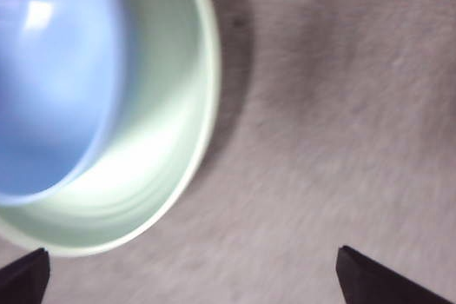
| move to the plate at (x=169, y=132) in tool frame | left 1.4 centimeters / up 1.0 centimeters / forward 10.8 centimeters |
